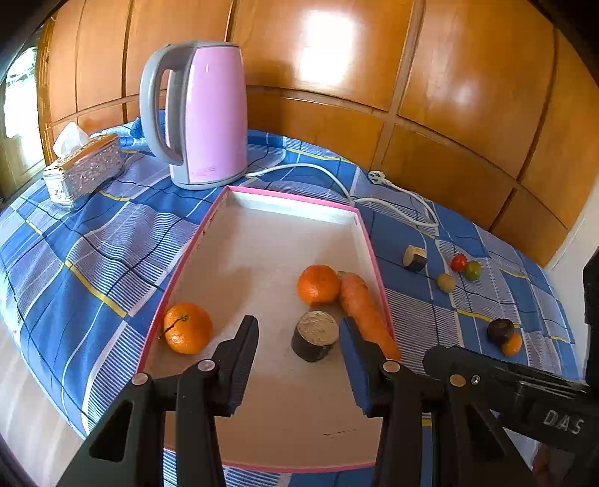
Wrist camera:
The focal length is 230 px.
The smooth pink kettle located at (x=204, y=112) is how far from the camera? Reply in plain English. The depth is 0.255 m.
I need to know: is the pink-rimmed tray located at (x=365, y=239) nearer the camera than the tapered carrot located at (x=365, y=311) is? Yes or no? no
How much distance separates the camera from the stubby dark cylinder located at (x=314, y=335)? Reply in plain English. 0.166 m, roughly.
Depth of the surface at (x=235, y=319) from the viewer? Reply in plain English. It's roughly 0.191 m from the lens.
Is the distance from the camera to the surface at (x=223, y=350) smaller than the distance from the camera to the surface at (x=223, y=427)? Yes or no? yes
